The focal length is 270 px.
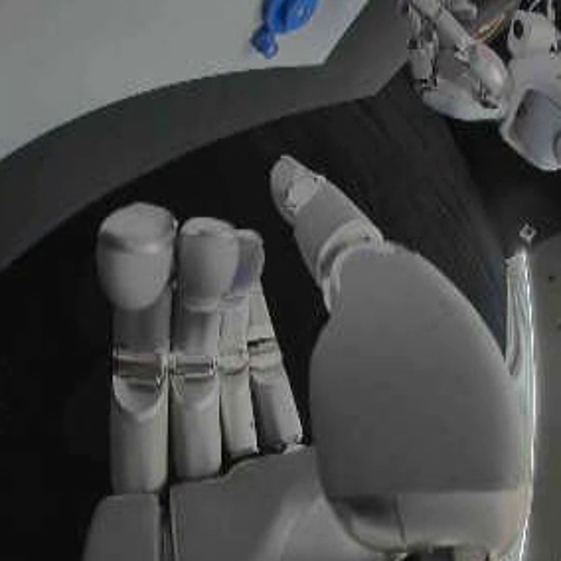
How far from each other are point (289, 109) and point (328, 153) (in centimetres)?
61.9

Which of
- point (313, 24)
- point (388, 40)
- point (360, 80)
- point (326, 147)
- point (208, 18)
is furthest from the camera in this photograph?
point (326, 147)

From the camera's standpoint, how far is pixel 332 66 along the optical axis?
1.252 feet

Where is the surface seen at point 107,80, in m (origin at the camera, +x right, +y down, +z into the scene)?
(-0.123, -0.113, 0.147)

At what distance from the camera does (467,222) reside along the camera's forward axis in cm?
159.3

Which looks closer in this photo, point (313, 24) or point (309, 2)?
point (309, 2)

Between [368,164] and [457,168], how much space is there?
4.201 feet

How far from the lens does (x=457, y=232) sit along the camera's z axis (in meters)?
1.438

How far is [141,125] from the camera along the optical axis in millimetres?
218

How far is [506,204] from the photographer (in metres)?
1.842

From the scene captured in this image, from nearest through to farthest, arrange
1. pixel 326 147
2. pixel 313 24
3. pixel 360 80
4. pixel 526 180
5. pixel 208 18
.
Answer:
pixel 208 18 → pixel 313 24 → pixel 360 80 → pixel 326 147 → pixel 526 180

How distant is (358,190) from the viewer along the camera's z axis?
101.7 cm

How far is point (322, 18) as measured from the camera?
0.249 m

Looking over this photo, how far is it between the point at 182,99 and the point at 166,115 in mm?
20

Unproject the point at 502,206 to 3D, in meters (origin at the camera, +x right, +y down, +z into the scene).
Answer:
(2.017, -0.575, 1.873)

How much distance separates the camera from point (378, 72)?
0.533 m

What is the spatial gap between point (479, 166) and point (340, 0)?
2.482 m

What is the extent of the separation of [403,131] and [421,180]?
286 mm

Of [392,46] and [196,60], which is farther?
[392,46]

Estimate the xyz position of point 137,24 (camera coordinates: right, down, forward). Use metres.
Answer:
(-0.095, -0.132, 0.130)

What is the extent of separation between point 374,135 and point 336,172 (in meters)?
0.419

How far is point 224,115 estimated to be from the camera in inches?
12.21
